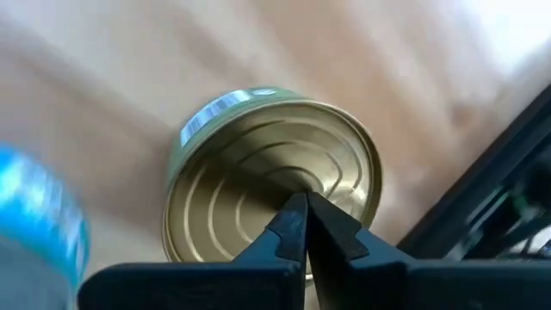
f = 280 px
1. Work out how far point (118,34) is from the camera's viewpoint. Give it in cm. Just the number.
8.4
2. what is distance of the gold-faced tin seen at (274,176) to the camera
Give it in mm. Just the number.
107
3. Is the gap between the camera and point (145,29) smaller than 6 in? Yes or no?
Yes
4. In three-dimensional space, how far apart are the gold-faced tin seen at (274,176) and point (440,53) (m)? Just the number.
0.101
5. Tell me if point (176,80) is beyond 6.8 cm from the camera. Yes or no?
Yes
